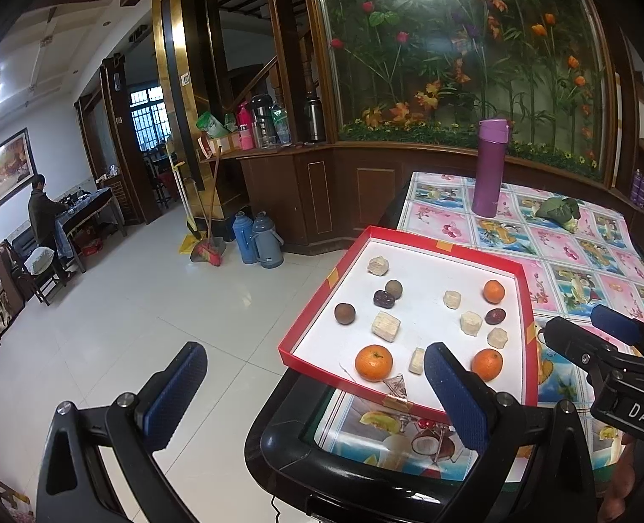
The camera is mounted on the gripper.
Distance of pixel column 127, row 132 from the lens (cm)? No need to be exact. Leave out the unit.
233
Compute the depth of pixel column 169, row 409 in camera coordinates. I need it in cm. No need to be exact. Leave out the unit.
7
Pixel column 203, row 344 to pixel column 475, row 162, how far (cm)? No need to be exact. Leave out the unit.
176
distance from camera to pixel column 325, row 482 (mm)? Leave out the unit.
155
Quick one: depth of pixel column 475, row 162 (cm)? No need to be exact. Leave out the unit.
114
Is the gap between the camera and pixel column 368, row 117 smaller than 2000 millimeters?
Yes.
